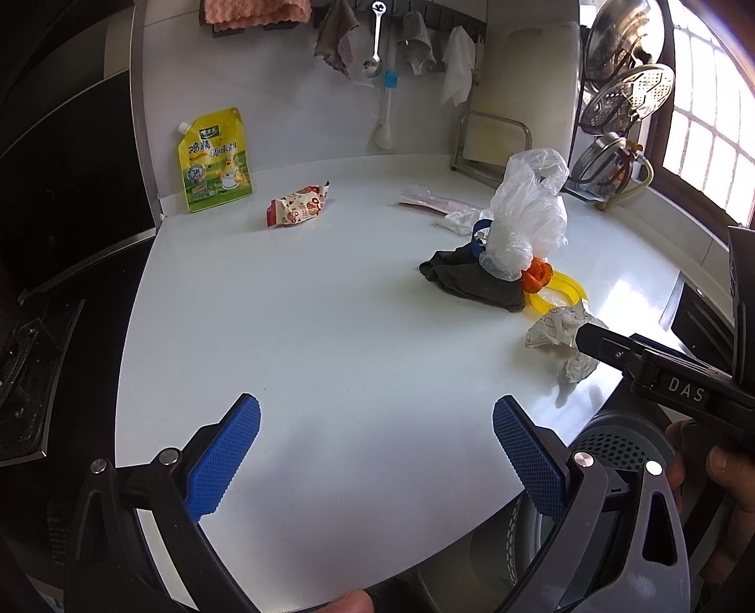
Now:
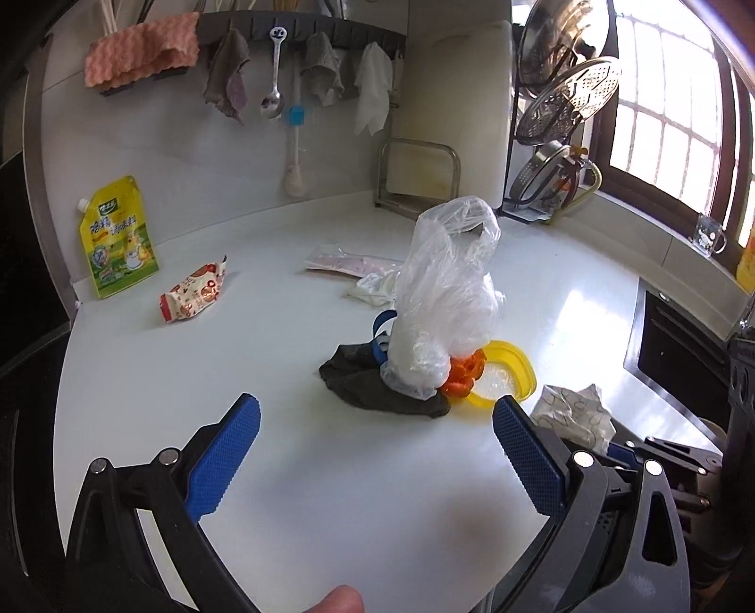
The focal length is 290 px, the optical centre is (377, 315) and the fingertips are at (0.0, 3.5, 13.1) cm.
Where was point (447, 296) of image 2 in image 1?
[532, 205]
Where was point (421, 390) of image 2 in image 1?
[510, 271]
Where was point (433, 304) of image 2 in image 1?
[522, 210]
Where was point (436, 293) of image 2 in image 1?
[524, 203]
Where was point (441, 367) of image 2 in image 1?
[527, 252]
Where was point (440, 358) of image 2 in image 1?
[526, 246]
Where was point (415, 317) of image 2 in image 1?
[509, 218]
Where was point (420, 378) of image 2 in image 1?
[512, 259]
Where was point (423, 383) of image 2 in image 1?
[513, 263]
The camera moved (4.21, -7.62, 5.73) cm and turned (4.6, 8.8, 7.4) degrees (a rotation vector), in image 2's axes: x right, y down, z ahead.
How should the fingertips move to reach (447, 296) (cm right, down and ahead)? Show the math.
In image 1: (532, 205)
Lens distortion: too large to triangulate
Depth by eye ≈ 16.8 cm
Right of the camera = (x − centre x) × depth ÷ focal length = (447 − 377) × 16.8 ÷ 290 = 4.1 cm
Down from the camera = (y − centre y) × depth ÷ focal length = (296 − 315) × 16.8 ÷ 290 = -1.1 cm
From the fingertips = (right, down, depth) − fingertips = (4.1, -1.1, 16.8) − (0.0, 3.5, 13.1) = (4.1, -4.6, 3.7) cm
Between the fingers? no
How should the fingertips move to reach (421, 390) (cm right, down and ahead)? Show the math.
In image 1: (510, 271)
Lens distortion: too large to triangulate
Depth by eye ≈ 17.6 cm
Right of the camera ≈ 2.7 cm
Down from the camera ≈ 4.7 cm
From the fingertips = (right, down, depth) − fingertips = (2.7, 4.7, 17.6) − (0.0, 3.5, 13.1) = (2.7, 1.2, 4.5) cm
Between the fingers? no
